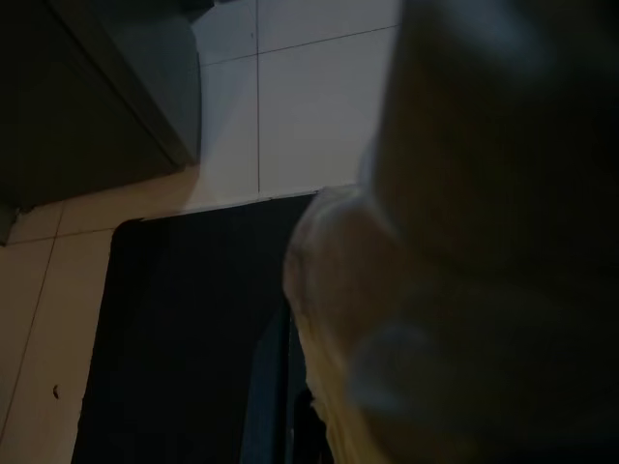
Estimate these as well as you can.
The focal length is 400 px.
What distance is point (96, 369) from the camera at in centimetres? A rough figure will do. 78
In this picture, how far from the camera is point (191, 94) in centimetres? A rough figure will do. 100
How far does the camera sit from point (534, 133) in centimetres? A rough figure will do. 8
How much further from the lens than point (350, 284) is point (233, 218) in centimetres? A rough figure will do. 81
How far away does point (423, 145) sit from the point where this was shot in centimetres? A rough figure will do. 9
